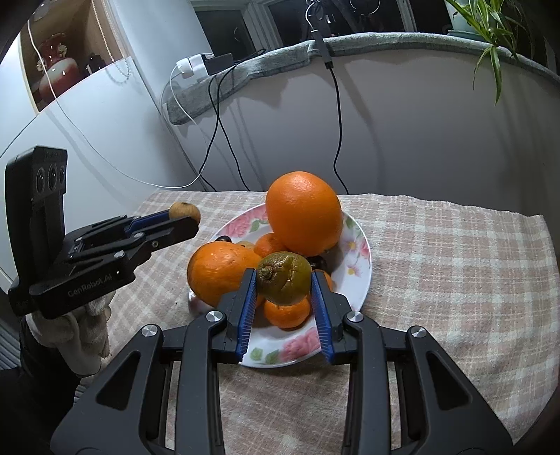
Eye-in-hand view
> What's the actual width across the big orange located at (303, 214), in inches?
2.5 in
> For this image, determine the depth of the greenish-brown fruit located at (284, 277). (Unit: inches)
4.3 in
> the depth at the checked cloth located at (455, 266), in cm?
15.5 cm
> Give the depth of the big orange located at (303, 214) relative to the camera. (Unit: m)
0.167 m
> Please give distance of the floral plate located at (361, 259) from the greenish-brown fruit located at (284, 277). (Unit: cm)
8.7 cm
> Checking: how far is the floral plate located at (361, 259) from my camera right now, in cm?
16.9 cm
